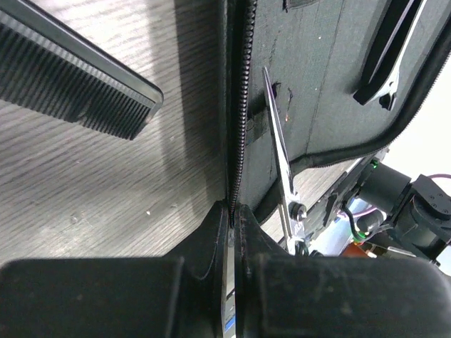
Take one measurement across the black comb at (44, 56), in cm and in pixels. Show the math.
Physical size ≈ 2.3 cm
Edge pixels: (27, 107), (57, 19)
Apparent size = √((57 - 27)² + (107 - 19)²) = 93 px
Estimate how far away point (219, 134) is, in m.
0.147
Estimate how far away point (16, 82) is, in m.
0.073
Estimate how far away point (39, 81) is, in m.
0.076
